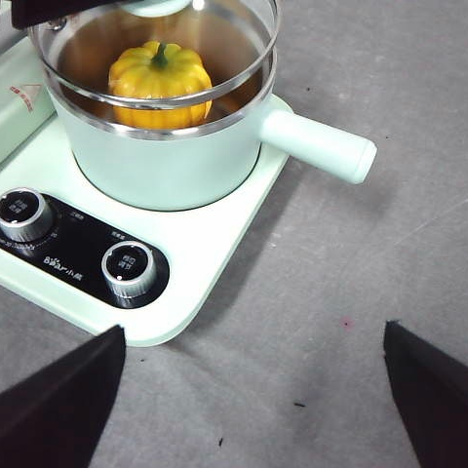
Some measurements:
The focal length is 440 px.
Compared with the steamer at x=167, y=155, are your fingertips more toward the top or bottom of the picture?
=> bottom
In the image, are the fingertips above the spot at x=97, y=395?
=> yes
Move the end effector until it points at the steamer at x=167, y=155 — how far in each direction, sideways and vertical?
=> left by 5.5 centimetres, up by 1.7 centimetres
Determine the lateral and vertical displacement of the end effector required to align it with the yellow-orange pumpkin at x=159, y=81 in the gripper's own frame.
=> left by 7.1 centimetres, up by 5.8 centimetres
